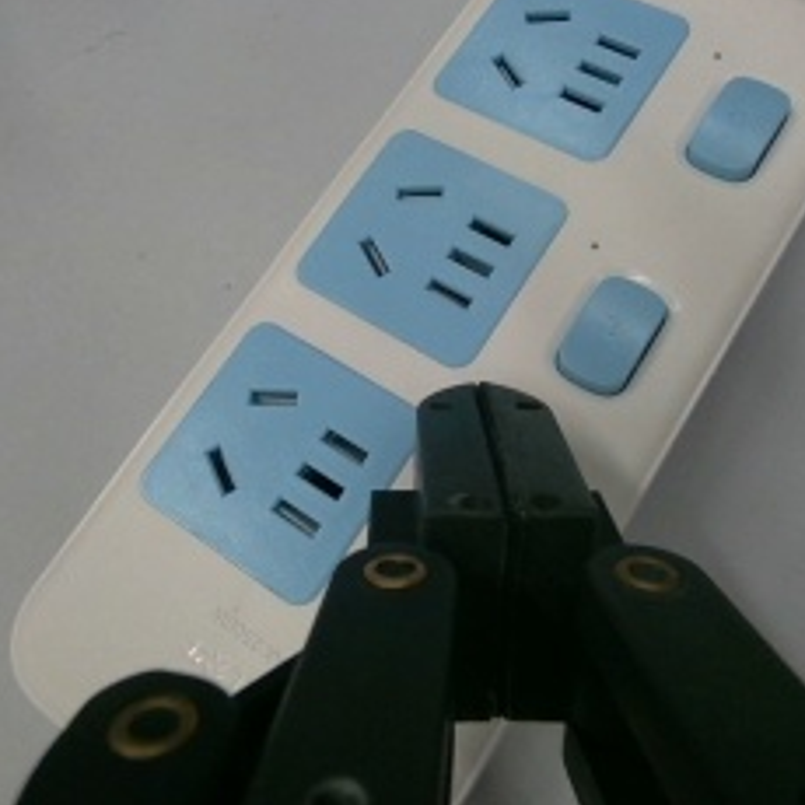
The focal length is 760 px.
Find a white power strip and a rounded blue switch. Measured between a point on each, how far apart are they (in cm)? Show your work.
White power strip: pixel (540, 239), depth ≈ 12.1 cm
Rounded blue switch: pixel (624, 313), depth ≈ 11.4 cm
Gap across the image ≈ 1.7 cm
Depth gap = 12.1 - 11.4 = 0.7 cm
Total distance = √(gap across the image² + depth gap²) = √(1.7² + 0.7²) = 1.8 cm
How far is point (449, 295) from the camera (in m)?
0.121
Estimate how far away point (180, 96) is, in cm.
18.2
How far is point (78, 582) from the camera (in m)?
0.115
